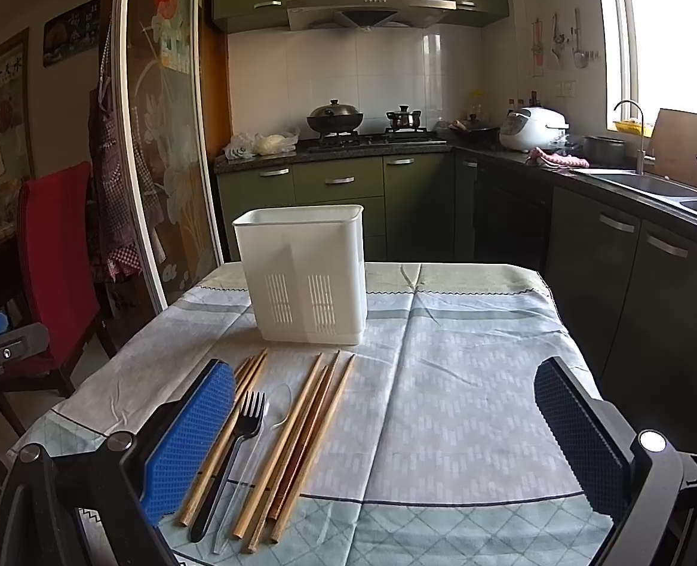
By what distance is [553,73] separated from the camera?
5.026ft

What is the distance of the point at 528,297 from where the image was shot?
504 mm

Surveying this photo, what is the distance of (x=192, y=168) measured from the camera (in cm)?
151.8

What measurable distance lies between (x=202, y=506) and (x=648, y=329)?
98.5 cm

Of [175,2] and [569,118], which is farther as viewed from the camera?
[569,118]

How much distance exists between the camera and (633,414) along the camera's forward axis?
0.75 meters

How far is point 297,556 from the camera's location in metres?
0.21

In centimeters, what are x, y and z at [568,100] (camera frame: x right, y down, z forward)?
(113.1, -94.7, 148.6)

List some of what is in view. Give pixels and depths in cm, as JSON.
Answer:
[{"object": "chopsticks", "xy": [303, 443], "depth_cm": 30.9}]

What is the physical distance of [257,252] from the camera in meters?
0.41

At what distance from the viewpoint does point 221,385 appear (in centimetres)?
10.8

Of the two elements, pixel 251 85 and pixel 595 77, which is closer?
pixel 595 77

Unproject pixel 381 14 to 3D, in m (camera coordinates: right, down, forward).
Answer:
(0.158, -1.555, 1.715)

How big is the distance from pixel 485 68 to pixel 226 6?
1748 millimetres

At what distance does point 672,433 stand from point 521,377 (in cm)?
71.4

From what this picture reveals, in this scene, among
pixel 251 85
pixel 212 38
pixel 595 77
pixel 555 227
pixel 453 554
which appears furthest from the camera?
pixel 251 85

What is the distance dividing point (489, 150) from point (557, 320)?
4.457ft

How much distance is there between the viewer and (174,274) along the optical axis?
4.098 feet
